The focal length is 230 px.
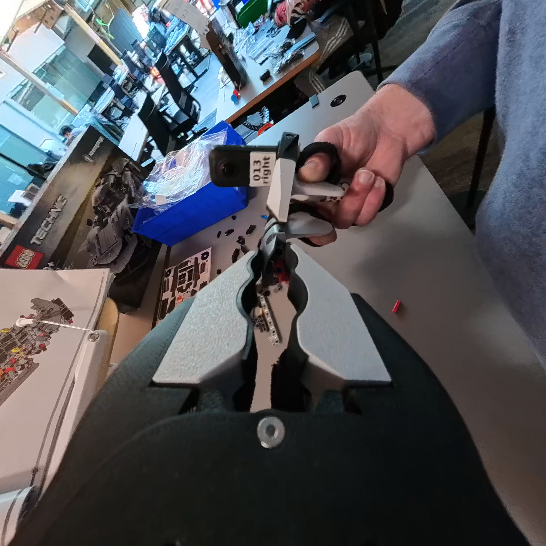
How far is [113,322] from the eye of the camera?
1.019ft

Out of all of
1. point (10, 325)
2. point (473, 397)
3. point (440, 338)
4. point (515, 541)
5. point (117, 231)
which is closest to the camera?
point (515, 541)

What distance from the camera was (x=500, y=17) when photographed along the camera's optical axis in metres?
0.193

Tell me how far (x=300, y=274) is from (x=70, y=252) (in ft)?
1.895

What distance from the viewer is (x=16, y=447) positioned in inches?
8.37

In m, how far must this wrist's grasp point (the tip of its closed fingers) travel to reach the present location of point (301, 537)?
0.129

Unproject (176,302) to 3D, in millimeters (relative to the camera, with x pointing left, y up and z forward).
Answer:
(218, -66, 518)

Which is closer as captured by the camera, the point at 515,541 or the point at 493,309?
the point at 515,541

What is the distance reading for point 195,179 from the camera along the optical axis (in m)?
0.477

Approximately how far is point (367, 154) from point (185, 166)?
43.9 cm

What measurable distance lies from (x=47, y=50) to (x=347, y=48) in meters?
6.891

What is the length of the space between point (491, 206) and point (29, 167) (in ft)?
17.421

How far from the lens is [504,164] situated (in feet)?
0.571

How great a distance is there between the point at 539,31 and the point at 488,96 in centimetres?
10.6

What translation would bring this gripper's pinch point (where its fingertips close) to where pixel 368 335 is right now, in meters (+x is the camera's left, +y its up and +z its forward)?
(-0.032, -0.036, -0.076)

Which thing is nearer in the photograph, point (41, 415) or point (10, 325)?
point (41, 415)

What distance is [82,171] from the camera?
0.520 metres

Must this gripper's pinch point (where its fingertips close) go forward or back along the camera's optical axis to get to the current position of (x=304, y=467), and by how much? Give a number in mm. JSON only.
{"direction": "back", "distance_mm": 108}

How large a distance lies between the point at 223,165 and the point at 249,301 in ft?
0.697

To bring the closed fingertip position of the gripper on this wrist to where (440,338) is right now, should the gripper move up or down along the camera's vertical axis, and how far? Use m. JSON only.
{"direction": "down", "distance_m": 0.085}

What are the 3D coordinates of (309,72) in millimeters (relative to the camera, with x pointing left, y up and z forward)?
(-233, 1271, 1452)

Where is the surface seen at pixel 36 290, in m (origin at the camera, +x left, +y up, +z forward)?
(0.316, -0.023, 0.306)

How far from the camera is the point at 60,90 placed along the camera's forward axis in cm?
495.7

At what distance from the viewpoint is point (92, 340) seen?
27.3 centimetres

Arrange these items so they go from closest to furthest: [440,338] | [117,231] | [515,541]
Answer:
[515,541], [440,338], [117,231]

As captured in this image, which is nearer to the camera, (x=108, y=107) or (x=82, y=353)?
(x=82, y=353)

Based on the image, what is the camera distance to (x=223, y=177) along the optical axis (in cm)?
26.9
